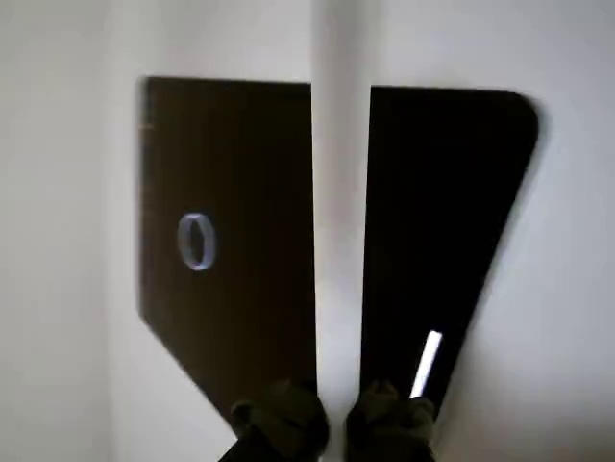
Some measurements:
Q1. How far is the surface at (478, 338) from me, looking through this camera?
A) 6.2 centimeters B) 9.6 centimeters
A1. B

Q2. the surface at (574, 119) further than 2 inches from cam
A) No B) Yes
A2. B

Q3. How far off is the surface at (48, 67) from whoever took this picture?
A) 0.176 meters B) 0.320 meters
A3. B

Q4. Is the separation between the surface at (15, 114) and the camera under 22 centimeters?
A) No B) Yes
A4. A

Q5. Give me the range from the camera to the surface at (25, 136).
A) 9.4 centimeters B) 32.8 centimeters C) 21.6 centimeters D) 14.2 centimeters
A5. B

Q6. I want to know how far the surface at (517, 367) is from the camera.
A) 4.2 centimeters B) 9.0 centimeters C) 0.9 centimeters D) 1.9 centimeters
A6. B

